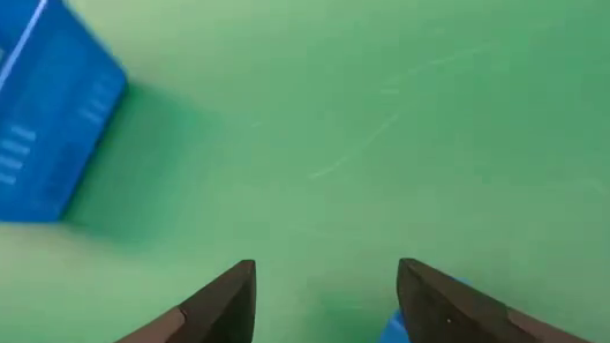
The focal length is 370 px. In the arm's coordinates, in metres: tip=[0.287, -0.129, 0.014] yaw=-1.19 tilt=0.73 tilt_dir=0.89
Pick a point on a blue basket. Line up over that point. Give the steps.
Blue basket: pixel (23, 82)
Spot straight below the gripper: (346, 279)
Offset right in the picture ≈ -0.115 m
Offset up in the picture ≈ 0.077 m
Picture right, in the arm's axes = (cos(yaw), sin(yaw)) = (cos(-1.19), sin(-1.19)) = (0.372, -0.928)
Picture up, in the arm's axes = (-sin(yaw), cos(yaw)) = (0.928, 0.372)
Move = offset right × picture right + offset up × picture up = -0.115 × (0.372, -0.928) + 0.077 × (0.928, 0.372) = (0.029, 0.135) m
Goal = tip + move = (0.287, -0.129) + (0.029, 0.135) = (0.316, 0.006) m
Distance to move = √(0.029² + 0.135²) = 0.138 m
Lined up already (within 0.02 m)? 0.138 ≥ 0.02, so no
